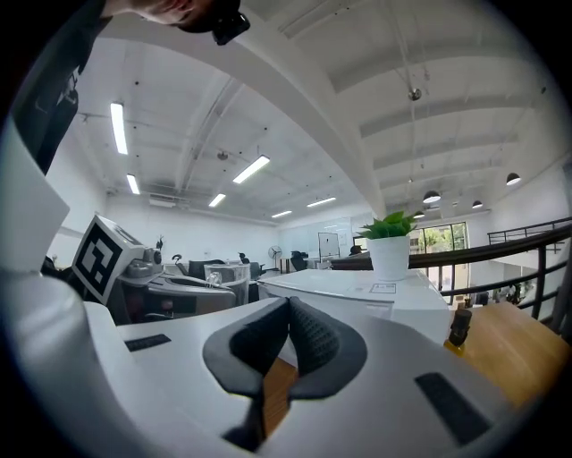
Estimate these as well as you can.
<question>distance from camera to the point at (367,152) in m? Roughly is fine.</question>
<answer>3.3</answer>
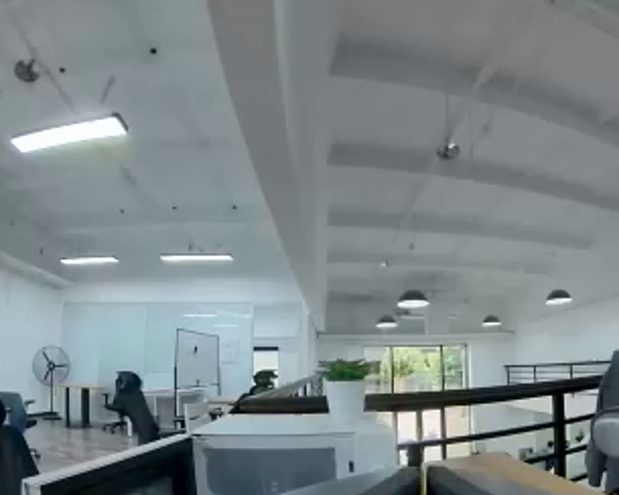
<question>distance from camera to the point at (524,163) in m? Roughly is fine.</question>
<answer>3.6</answer>
